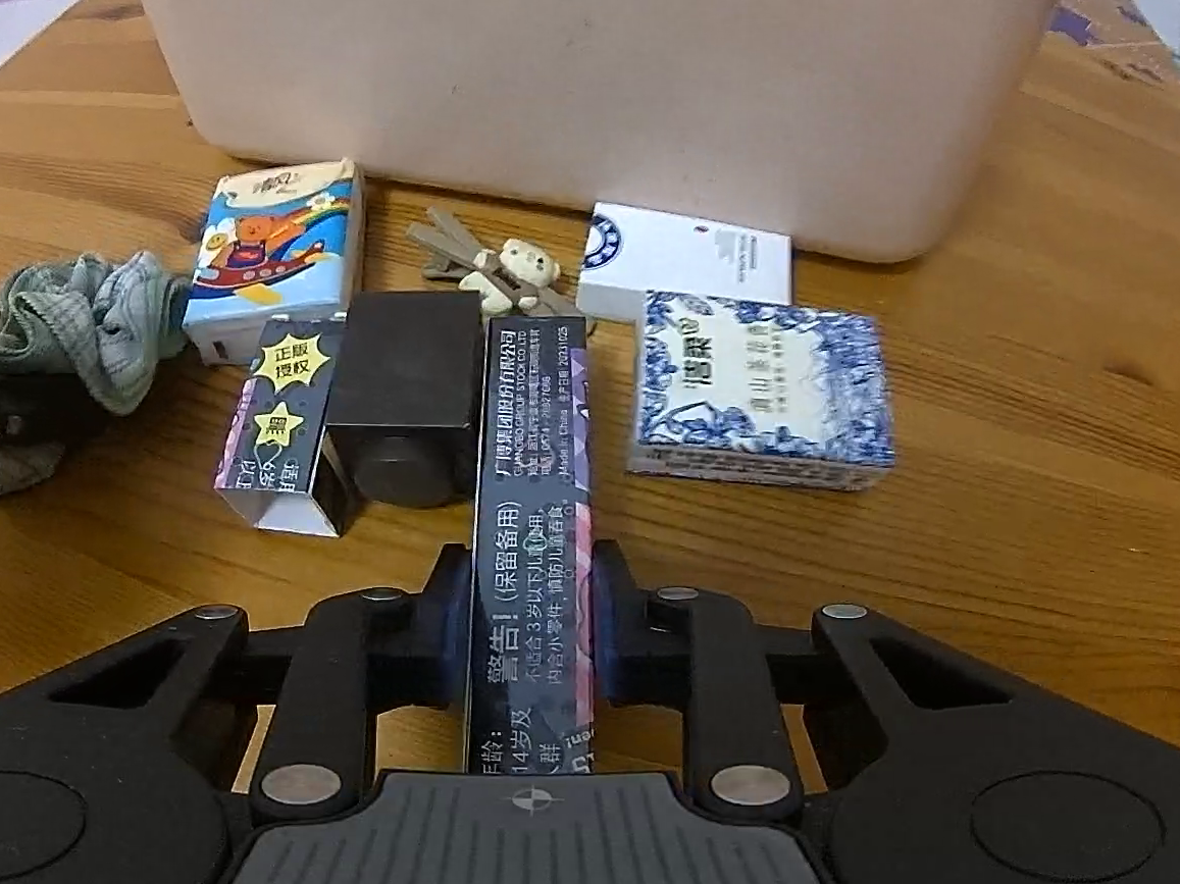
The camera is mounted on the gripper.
### After setting the jaws for the black box at column 403, row 410 and then reaching for the large beige bin at column 587, row 9, is the jaw gap too narrow or too wide?
Too narrow.

### Which way should I slide the picture under the crop box to centre the small star-printed box at column 280, row 426, right or left?
Right.

### To shove the blue cartoon tissue pack toward the middle of the image, which side of it do you press on, right or left?
Left.

